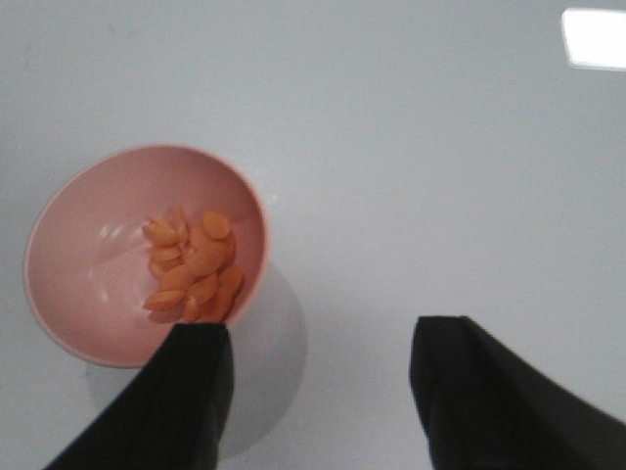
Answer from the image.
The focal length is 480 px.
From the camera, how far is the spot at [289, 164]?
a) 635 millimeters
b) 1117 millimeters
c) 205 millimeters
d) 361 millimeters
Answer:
d)
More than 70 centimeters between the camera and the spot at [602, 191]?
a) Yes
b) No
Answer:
b)
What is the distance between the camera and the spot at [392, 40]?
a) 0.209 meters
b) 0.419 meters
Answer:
b)
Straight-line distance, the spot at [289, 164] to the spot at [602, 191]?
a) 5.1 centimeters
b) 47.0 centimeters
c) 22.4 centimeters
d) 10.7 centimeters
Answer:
c)
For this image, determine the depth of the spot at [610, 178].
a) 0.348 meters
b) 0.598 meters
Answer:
a)
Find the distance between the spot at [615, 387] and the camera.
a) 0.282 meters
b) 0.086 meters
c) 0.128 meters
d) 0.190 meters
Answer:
a)
